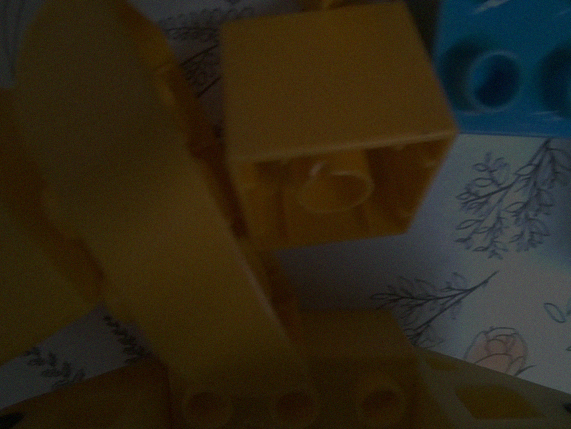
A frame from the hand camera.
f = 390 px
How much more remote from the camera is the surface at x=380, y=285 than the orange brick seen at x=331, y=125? From the viewpoint, the surface at x=380, y=285 is farther than the orange brick seen at x=331, y=125 by approximately 38 mm.
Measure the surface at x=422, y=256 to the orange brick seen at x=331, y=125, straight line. distance from the surface at x=422, y=256 to the orange brick seen at x=331, y=125 is roughly 50 mm
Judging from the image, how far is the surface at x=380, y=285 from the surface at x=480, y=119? The surface at x=380, y=285 and the surface at x=480, y=119 are 43 mm apart.
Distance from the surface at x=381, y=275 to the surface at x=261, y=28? A string stretched from the surface at x=261, y=28 to the surface at x=381, y=275 would measure 58 mm.
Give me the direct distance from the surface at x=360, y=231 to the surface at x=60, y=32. The surface at x=60, y=32 lies at a distance from the surface at x=360, y=231 of about 58 mm.
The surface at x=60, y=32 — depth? The camera sees the surface at x=60, y=32 at a depth of 46 mm.
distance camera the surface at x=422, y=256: The surface at x=422, y=256 has a depth from the camera of 89 mm.
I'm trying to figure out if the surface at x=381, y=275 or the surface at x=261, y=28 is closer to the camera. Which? Of the surface at x=381, y=275 and the surface at x=261, y=28, the shallower in depth is the surface at x=261, y=28.
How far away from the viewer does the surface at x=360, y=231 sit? The camera's distance to the surface at x=360, y=231 comes out to 78 mm.
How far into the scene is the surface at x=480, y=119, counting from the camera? Measured from the camera, the surface at x=480, y=119 is 63 mm away.
